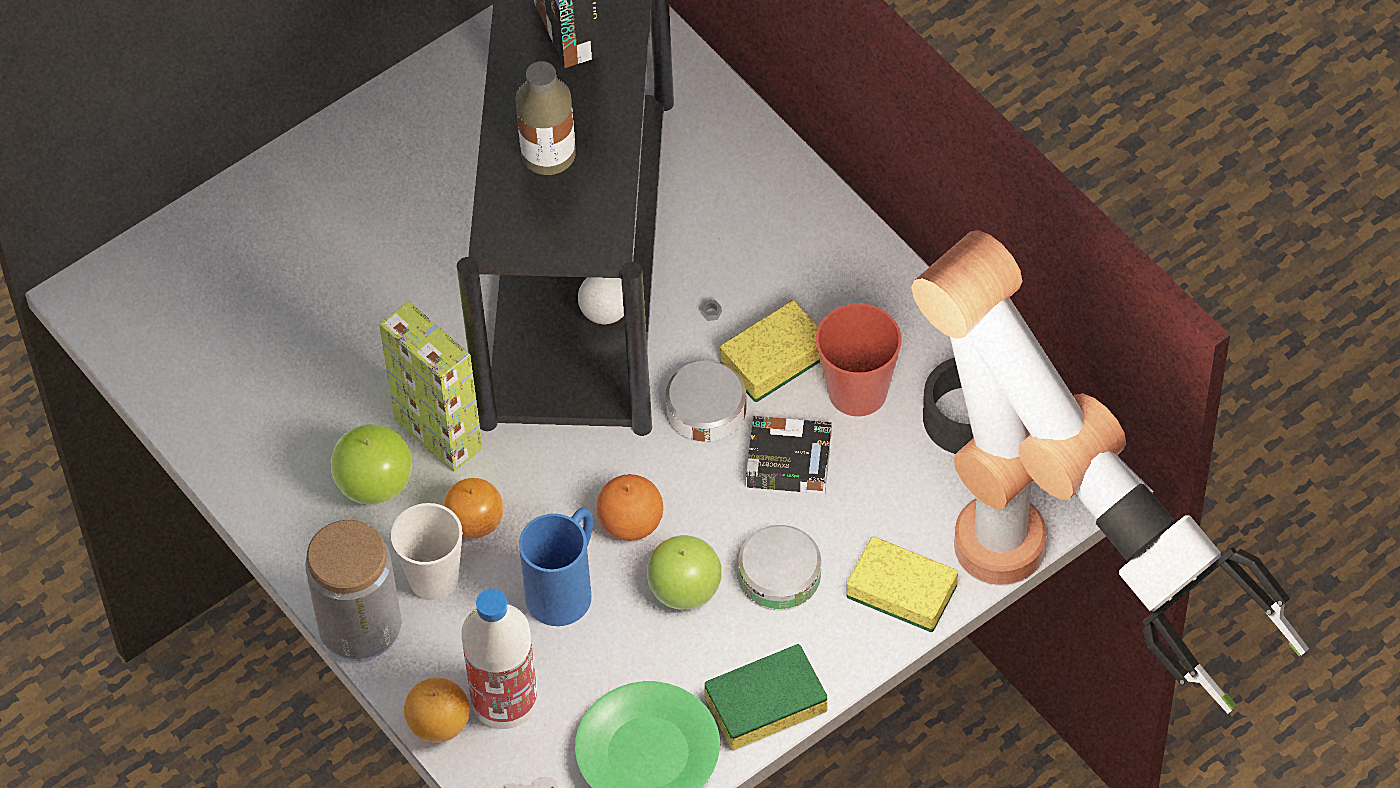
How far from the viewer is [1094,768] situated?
16.136 feet

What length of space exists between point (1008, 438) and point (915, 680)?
110.1 cm

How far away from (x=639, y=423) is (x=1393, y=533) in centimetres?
130.2

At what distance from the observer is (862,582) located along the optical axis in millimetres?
4097

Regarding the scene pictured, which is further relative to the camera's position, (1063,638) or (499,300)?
(1063,638)

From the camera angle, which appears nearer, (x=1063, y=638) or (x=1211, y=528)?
(x=1063, y=638)

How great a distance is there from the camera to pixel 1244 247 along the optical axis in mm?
5341

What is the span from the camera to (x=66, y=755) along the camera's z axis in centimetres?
497.2

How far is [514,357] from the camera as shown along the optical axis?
4276 mm

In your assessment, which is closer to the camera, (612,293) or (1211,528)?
(612,293)

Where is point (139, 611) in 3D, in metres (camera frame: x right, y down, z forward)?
(-0.696, 0.270, 4.974)

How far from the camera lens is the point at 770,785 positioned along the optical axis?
4.926 m

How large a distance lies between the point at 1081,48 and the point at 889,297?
1300 millimetres

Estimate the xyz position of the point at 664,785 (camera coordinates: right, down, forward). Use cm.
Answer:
(-3.5, 39.1, 400.7)

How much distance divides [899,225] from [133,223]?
2.787 feet

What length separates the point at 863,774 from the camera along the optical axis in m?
4.931

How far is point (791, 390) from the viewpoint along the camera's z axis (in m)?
4.262
